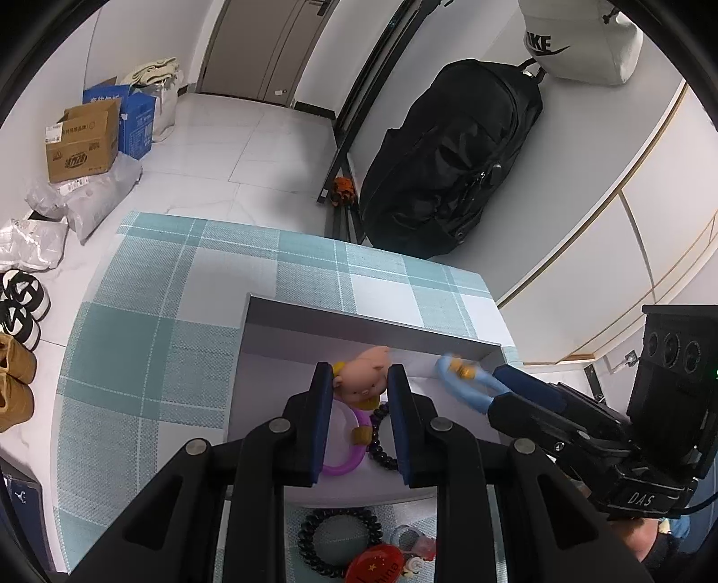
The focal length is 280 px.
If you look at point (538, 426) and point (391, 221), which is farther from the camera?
point (391, 221)

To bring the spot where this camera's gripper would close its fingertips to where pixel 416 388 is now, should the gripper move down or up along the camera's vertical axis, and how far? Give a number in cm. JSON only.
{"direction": "down", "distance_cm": 3.2}

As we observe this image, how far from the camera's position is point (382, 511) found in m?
0.141

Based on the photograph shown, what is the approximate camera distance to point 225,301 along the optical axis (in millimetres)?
189

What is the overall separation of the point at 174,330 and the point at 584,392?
188.5 cm

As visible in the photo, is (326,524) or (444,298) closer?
(326,524)

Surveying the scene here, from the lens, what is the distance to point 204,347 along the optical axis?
16.1 cm

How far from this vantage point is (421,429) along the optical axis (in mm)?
75

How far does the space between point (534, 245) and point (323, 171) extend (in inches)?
46.09

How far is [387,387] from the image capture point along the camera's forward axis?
0.396ft

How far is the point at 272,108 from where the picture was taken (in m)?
1.663

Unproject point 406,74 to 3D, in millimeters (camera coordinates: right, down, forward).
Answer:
(191, -920, 802)

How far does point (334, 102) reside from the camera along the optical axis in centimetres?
183.3

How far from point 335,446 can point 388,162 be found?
518mm

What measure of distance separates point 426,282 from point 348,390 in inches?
8.63

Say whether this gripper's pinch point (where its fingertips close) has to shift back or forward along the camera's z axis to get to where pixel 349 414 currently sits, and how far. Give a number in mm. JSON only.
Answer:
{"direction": "forward", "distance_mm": 42}

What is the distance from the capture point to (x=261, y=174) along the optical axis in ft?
3.472

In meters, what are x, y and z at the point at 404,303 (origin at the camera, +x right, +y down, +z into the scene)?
(0.045, -0.002, 0.270)

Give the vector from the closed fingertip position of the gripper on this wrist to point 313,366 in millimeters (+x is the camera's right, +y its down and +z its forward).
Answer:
(-31, 7, 56)

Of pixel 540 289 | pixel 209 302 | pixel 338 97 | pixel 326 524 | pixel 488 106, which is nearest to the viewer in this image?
pixel 326 524

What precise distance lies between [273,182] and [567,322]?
1.183m

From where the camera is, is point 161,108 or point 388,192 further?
point 161,108

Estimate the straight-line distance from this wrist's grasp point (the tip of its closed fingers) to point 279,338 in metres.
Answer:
0.057

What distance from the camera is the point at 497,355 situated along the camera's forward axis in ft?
0.623

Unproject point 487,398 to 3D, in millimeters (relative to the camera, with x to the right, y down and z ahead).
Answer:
(61, 44, 116)

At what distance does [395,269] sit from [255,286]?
0.500 ft

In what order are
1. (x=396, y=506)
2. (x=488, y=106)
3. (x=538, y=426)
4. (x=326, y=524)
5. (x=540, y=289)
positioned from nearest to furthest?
1. (x=538, y=426)
2. (x=326, y=524)
3. (x=396, y=506)
4. (x=488, y=106)
5. (x=540, y=289)
